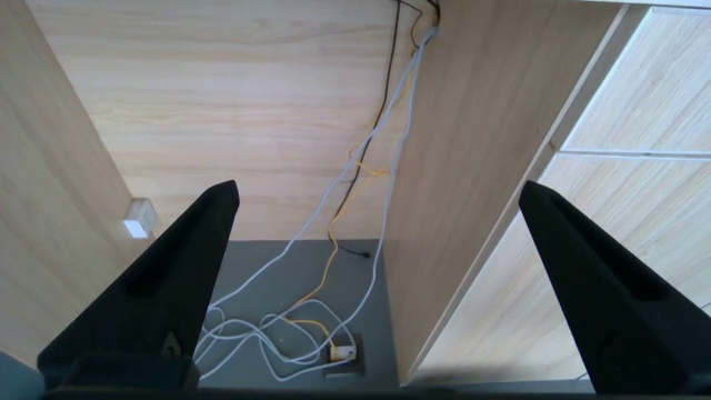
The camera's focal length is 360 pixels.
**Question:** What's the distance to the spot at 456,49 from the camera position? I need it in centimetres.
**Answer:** It's 58.4cm away.

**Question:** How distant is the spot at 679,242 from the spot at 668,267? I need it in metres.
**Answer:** The distance is about 0.063m.

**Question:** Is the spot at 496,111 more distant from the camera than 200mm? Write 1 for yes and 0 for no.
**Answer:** 1

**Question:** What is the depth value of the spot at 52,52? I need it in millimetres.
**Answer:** Close to 713mm.

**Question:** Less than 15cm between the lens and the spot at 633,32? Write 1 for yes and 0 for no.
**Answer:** 0

